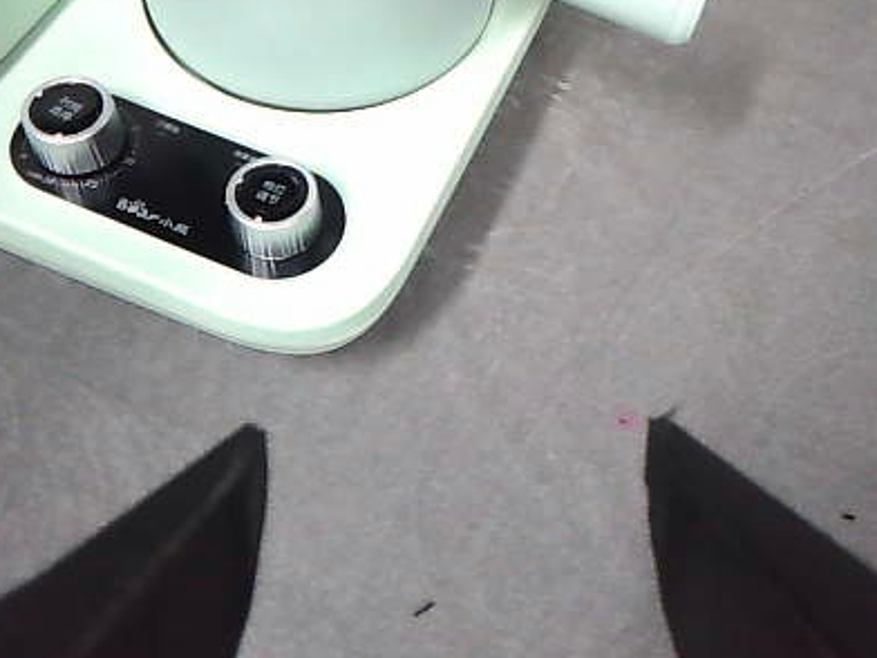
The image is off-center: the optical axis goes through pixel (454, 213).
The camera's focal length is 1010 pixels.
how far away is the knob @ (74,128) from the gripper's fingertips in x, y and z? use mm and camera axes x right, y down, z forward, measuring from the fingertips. (-139, -61, 245)
